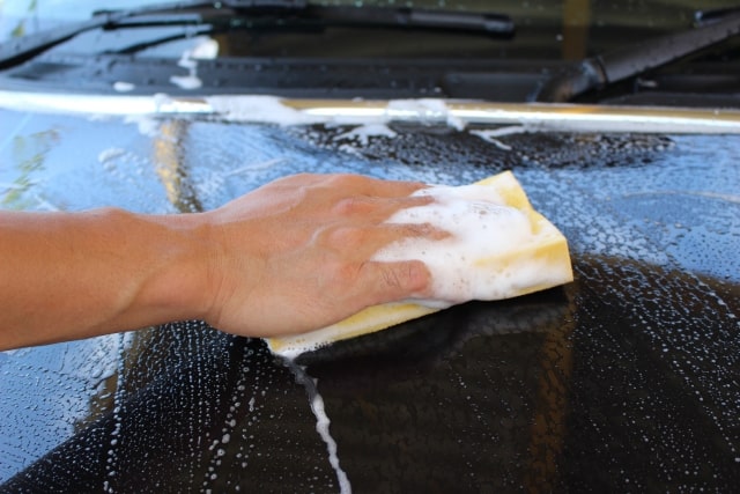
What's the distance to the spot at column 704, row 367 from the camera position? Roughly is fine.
Roughly 23 in from the viewpoint.
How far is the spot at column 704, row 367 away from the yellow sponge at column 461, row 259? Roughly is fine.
I get 6 in.
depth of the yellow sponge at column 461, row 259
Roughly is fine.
The yellow sponge at column 461, row 259 sits about 24 in away.
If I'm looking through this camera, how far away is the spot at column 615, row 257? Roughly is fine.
26 in.
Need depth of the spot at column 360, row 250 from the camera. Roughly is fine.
Roughly 24 in.
